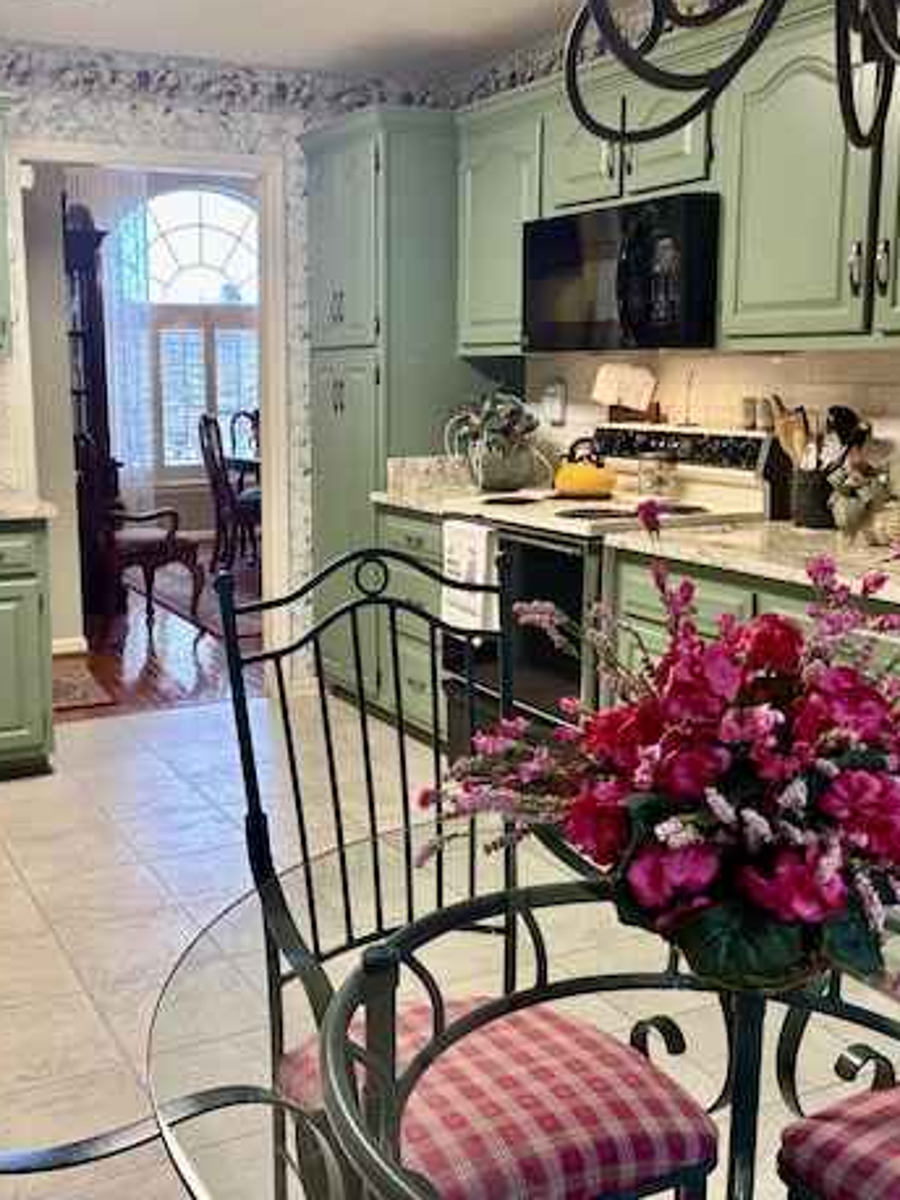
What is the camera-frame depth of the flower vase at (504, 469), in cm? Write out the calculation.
Opposite edges: (467, 465), (541, 465)
Real span across the line of sight ≈ 26.1 cm
Span in the image = 541 - 467 = 74 px
Focal length ≈ 1300 px
Depth = focal length · real span / span in the image = 1300 · 26.1 / 74 = 458.5 cm
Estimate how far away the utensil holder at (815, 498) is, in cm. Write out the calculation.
Opposite edges: (813, 469), (813, 528)
Real span across the line of sight ≈ 16.2 cm
Span in the image = 528 - 469 = 59 px
Depth = focal length · real span / span in the image = 1300 · 16.2 / 59 = 356.9 cm
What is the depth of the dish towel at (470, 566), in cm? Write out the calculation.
Opposite edges: (469, 521), (469, 630)
Real span across the line of sight ≈ 34.6 cm
Span in the image = 630 - 521 = 109 px
Depth = focal length · real span / span in the image = 1300 · 34.6 / 109 = 412.7 cm
